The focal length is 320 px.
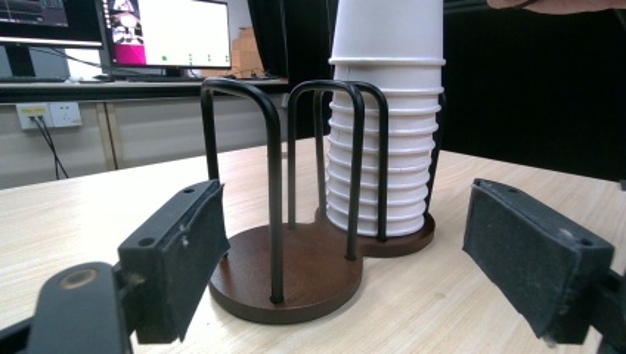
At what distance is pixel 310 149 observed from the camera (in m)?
0.58

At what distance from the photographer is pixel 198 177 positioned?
16.66 inches

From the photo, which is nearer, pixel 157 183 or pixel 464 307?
pixel 464 307

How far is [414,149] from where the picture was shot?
23.4cm

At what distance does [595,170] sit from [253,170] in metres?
0.69

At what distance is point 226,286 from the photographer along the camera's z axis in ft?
0.64

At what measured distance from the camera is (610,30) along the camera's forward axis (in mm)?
588

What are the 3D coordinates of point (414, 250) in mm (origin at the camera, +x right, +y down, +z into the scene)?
(79, 57, 252)

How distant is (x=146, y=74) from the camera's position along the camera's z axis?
162.3 centimetres

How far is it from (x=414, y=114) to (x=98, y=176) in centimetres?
41.2

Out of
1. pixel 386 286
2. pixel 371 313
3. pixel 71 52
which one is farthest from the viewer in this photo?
pixel 71 52

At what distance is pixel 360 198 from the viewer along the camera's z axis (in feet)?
0.81

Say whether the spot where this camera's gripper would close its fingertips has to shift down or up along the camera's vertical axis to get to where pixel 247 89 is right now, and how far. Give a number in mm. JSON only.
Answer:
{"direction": "up", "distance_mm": 47}

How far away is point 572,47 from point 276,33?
168.2cm

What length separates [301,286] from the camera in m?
0.20

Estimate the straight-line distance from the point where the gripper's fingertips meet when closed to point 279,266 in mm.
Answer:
77

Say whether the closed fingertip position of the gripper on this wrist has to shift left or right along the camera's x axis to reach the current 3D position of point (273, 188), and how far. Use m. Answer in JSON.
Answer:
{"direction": "left", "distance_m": 0.029}

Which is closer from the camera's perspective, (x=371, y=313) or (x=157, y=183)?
(x=371, y=313)

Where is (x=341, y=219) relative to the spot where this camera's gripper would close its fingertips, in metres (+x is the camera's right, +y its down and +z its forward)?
(0.014, 0.027, 0.150)

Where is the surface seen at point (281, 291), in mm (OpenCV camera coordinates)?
(-18, 64, 180)

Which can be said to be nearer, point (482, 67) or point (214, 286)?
point (214, 286)

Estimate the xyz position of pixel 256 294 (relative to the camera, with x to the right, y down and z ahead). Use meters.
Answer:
(-0.034, 0.069, 0.189)

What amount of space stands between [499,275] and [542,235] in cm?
1.7

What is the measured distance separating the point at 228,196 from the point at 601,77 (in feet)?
2.37

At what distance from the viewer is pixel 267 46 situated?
80.03 inches

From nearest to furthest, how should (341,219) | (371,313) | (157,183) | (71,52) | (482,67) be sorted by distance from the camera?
(371,313), (341,219), (157,183), (482,67), (71,52)

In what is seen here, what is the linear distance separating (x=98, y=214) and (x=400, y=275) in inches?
11.36
